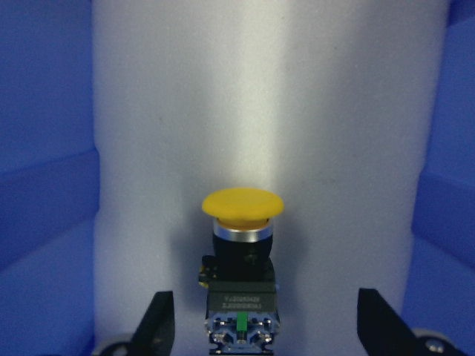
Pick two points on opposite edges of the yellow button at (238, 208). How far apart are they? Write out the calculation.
Actual span ≈ 4.3 cm
Edge pixels: (202, 208), (283, 208)
Span in pixels = 283 - 202 = 81 px
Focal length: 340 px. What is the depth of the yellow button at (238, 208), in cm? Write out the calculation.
Distance = focal length · actual span / span in pixels = 340 · 4.3 / 81 = 18.0 cm
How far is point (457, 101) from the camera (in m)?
0.17
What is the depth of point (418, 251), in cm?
19.7
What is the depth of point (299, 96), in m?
0.19
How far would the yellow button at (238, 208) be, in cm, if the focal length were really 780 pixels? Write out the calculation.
Distance = focal length · actual span / span in pixels = 780 · 4.3 / 81 = 41.4 cm
